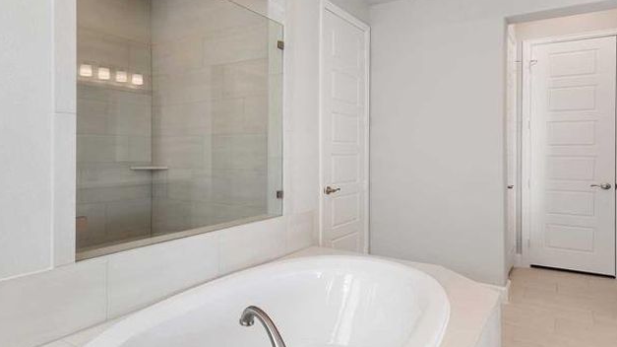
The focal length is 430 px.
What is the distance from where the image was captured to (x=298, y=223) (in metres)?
2.67

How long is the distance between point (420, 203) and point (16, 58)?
299 cm

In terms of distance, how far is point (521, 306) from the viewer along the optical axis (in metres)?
3.31

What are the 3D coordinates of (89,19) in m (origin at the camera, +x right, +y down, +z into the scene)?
(-0.87, -0.61, 1.57)

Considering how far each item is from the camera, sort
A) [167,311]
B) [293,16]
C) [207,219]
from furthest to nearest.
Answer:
[293,16] > [207,219] > [167,311]

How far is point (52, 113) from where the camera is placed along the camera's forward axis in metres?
1.31

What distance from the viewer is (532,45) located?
429cm

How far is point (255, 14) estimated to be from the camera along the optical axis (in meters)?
2.44

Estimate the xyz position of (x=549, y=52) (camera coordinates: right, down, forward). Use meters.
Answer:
(2.25, -1.16, 4.25)

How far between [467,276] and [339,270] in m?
1.63

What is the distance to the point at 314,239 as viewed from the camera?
2.85 m

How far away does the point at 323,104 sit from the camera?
115 inches

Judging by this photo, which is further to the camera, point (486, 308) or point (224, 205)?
point (224, 205)

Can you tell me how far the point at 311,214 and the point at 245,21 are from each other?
1267mm

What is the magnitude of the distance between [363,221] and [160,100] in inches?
82.1

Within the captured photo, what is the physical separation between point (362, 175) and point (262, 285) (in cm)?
186

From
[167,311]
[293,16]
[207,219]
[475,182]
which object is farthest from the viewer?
[475,182]

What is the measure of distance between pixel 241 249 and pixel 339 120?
1399 millimetres

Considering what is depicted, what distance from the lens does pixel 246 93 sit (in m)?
2.44

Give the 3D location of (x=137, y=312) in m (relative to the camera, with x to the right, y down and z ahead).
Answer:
(-0.64, 0.51, 1.55)

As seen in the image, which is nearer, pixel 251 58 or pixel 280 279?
pixel 280 279

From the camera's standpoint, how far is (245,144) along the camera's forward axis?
8.10 ft

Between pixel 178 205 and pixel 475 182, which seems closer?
pixel 178 205
